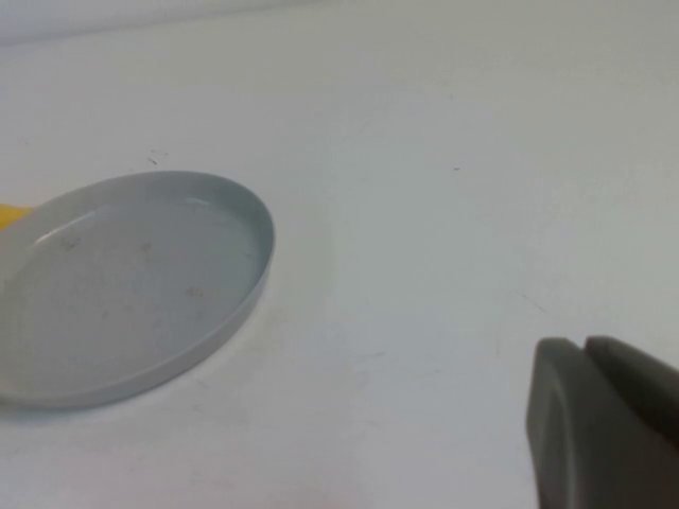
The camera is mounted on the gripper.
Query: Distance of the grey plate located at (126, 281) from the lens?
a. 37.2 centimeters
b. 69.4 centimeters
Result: a. 37.2 centimeters
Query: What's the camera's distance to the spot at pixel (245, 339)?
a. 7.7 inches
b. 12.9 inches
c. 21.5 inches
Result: b. 12.9 inches
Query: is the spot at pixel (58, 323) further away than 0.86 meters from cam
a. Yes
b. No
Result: b. No
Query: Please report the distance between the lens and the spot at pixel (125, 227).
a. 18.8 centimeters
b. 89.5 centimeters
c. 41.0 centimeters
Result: c. 41.0 centimeters
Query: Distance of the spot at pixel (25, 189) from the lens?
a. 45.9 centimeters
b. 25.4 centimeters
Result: a. 45.9 centimeters
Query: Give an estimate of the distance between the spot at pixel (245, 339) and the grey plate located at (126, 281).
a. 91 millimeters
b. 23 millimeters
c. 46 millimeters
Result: a. 91 millimeters
